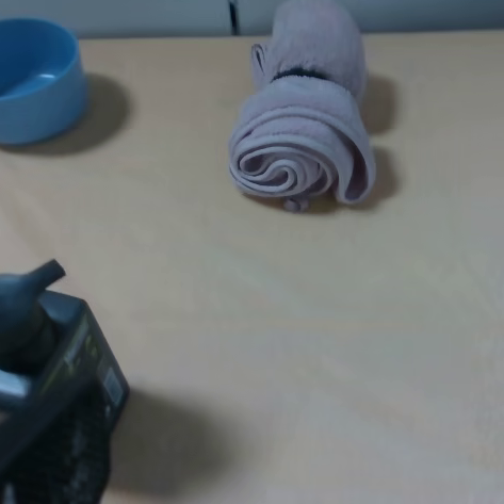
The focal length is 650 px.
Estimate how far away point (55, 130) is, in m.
0.540
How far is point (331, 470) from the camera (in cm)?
38.5
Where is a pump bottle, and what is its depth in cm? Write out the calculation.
Position in the image: (47, 350)
Edges: (29, 272), (29, 374)
Apparent size = 374 - 272 = 102 px
Physical size ≈ 4.8 cm
Depth = focal length * physical size / apparent size = 650 * 4.8 / 102 = 30.6 cm
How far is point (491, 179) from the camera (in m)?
0.536
